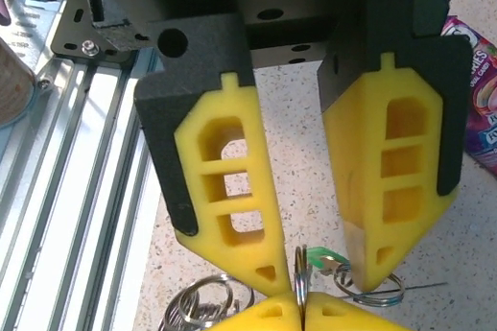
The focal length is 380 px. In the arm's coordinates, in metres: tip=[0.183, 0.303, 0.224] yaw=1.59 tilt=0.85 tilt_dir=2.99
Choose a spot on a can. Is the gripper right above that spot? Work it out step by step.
Can: pixel (12, 78)
Spot straight below the gripper: (252, 318)
Gap right in the image ~ -0.193 m
Gap up in the image ~ 0.174 m
Image right, in the arm's axes = (cos(yaw), sin(yaw)) = (cos(1.59), sin(1.59)) = (-0.019, 1.000)
Image up, in the arm's axes = (-sin(yaw), cos(yaw)) = (-1.000, -0.019)
Move = gap right * image right + gap up * image up = -0.193 * (-0.019, 1.000) + 0.174 * (-1.000, -0.019) = (-0.170, -0.196) m
Goal = tip + move = (0.183, 0.303) + (-0.170, -0.196) = (0.013, 0.107) m
Length of the move = sqrt((-0.170)**2 + (-0.196)**2) = 0.259 m
Lined up (within 0.02 m)? 0.259 >= 0.02, so no
